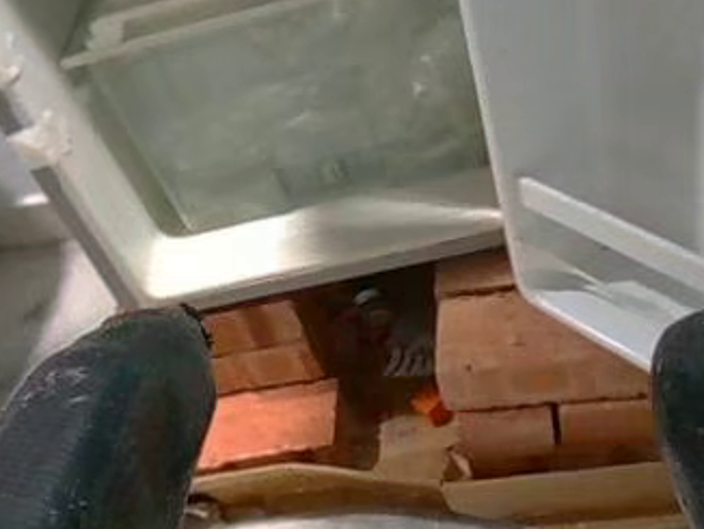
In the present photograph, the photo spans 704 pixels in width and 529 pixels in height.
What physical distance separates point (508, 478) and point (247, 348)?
11.88 inches

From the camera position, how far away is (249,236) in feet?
2.881

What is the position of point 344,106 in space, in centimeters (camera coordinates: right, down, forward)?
(-0.7, -14.4, 81.8)

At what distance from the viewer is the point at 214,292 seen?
2.798 feet

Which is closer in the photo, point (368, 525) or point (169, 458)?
point (169, 458)

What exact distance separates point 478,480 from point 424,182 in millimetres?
292

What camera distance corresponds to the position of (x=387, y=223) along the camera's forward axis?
84.0 cm

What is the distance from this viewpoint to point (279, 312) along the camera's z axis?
88.9cm

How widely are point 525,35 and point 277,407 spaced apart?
1.807ft

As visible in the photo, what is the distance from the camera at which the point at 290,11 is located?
74.0 cm

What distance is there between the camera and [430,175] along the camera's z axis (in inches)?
34.05

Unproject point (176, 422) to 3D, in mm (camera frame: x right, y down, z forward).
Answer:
(-17, 16, 87)

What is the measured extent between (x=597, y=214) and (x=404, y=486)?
41.8cm

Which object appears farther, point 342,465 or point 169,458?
point 342,465

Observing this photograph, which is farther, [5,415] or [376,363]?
[376,363]

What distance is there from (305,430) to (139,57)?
0.403 meters

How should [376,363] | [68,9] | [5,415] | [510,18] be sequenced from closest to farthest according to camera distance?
[5,415] < [510,18] < [68,9] < [376,363]

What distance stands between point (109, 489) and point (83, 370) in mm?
13

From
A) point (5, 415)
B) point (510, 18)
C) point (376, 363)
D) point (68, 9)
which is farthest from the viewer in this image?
point (376, 363)

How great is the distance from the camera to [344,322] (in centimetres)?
99.4

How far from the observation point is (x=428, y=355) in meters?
0.999

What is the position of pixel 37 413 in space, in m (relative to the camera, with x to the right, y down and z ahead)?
(-0.025, 0.012, 0.070)

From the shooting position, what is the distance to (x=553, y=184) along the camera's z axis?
1.894ft
